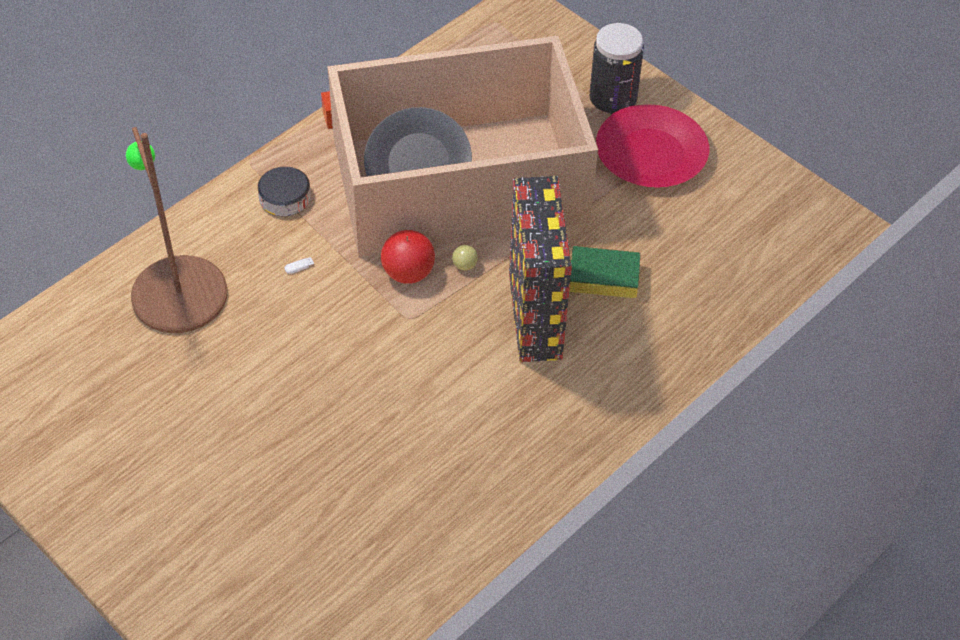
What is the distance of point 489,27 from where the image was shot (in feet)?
9.293

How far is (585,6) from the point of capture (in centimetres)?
404.7

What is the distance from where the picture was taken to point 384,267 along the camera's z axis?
2444 mm

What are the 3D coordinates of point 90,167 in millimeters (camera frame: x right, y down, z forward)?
(-911, -357, 3686)

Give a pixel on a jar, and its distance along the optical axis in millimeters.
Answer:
[616,67], 2613 millimeters

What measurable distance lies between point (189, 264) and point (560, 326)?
1.979 ft

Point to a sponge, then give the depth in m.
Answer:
[605, 272], 2.455 m

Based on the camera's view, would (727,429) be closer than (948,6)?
Yes

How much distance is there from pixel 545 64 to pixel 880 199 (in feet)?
4.420

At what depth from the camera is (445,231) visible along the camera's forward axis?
2500 mm

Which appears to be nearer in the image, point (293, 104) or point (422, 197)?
point (422, 197)

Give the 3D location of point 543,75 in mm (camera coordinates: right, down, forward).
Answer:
(106, -407, 2622)

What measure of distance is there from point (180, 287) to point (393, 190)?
1.195ft

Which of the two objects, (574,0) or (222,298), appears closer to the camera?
(222,298)

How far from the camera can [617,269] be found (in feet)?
8.069

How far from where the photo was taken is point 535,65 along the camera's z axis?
2599 mm

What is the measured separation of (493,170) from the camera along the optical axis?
2.409 meters

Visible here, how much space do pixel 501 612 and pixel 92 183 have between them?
234.9cm

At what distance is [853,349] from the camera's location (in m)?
1.991
